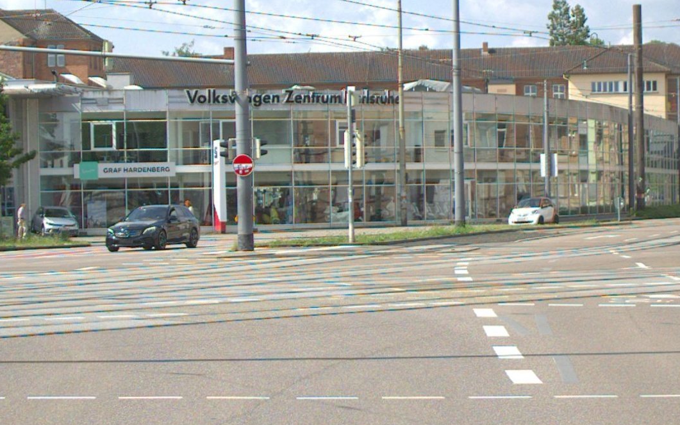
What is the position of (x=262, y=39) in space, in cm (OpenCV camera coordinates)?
(-218, -484, 6198)

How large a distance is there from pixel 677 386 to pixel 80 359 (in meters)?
6.05

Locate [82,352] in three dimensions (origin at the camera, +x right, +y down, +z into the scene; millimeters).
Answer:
(-2631, 1420, 22356)

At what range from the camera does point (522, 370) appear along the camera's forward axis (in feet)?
67.5

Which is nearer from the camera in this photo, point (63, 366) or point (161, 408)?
point (161, 408)

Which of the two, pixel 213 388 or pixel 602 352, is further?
pixel 602 352

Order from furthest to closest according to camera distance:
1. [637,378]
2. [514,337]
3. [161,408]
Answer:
1. [514,337]
2. [637,378]
3. [161,408]

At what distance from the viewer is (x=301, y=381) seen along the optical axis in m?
19.3

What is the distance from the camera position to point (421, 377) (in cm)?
1972

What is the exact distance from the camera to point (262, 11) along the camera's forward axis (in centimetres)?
6193

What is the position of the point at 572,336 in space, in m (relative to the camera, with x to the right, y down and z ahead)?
(2.62, 1.39, 24.73)

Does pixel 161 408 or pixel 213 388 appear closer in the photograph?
pixel 161 408

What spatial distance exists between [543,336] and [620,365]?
3749 millimetres

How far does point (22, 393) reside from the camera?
17.8 m

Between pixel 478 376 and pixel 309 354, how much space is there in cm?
295

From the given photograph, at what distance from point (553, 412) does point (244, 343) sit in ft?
24.5

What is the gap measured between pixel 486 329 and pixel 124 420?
10.7 metres

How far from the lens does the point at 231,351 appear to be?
22.7 meters

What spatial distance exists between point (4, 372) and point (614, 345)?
7.12 meters

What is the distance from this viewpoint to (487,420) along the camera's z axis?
1593cm

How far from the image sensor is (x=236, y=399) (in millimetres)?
17472

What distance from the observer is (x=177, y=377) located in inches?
766

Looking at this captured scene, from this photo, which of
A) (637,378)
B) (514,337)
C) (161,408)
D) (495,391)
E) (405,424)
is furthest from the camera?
(514,337)
